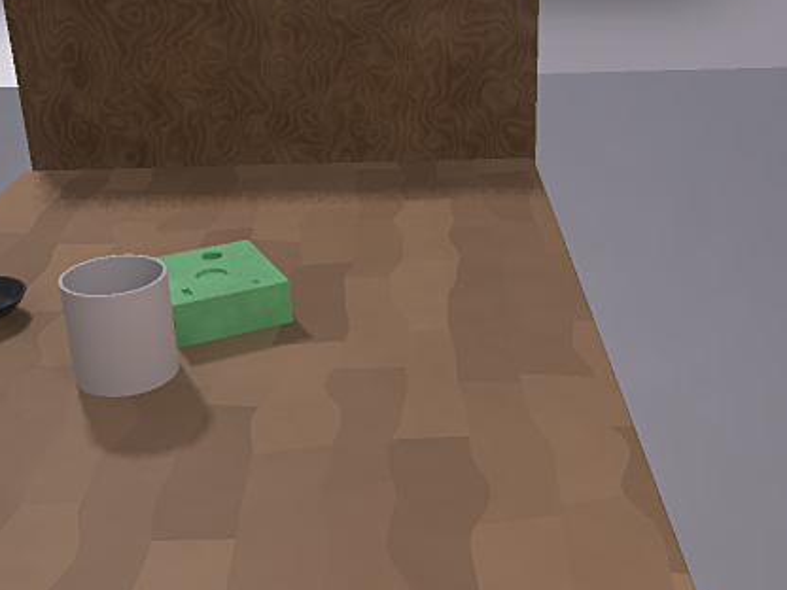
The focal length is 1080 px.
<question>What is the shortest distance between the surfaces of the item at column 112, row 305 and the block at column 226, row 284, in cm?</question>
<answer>About 1.1 centimetres</answer>
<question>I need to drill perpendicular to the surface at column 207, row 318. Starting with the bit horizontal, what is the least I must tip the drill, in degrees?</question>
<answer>About 0 degrees</answer>
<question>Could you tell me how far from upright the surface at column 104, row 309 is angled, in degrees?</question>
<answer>About 0 degrees</answer>
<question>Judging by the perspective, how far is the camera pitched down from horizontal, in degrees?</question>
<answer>About 25 degrees</answer>
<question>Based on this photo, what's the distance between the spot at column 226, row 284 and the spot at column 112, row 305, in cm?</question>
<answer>About 14.6 centimetres</answer>
